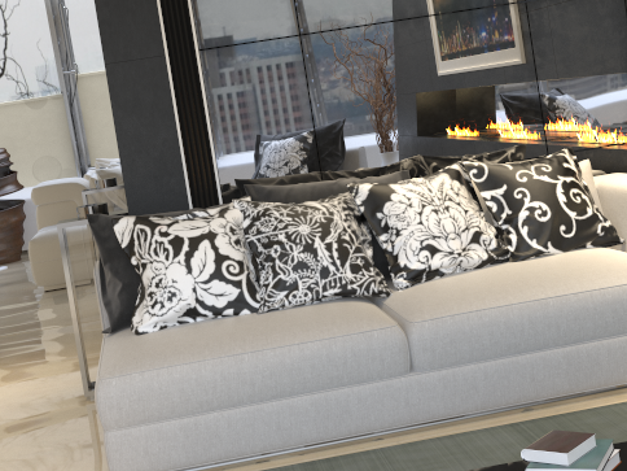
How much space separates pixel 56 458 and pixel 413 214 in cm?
179

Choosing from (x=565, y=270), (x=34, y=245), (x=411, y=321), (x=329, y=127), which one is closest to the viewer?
(x=411, y=321)

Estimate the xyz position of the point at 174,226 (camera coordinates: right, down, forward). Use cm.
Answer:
(-58, -4, 481)

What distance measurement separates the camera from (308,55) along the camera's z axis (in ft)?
18.1

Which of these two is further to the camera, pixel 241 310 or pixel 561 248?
pixel 561 248

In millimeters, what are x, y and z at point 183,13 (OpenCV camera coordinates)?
(-623, -1060, 5421)

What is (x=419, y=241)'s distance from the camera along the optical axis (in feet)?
16.0

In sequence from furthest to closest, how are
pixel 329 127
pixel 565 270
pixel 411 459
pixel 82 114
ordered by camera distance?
pixel 82 114, pixel 329 127, pixel 565 270, pixel 411 459

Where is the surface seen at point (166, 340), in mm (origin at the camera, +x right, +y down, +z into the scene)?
(-566, 401, 4446)

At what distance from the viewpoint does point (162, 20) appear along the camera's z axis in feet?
17.7

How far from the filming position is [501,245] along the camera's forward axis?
16.6ft

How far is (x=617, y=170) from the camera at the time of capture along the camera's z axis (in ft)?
19.1

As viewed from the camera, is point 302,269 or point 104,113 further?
point 104,113

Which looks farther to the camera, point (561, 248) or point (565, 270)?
point (561, 248)

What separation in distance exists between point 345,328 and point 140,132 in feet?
5.55

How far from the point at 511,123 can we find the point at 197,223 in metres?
1.79

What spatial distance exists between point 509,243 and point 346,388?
1173 mm

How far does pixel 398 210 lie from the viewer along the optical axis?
4947 millimetres

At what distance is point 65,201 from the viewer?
1043cm

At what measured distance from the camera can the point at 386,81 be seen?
18.4 ft

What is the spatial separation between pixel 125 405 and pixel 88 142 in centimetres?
942

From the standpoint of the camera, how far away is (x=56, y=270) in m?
9.56

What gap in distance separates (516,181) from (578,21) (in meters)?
1.11
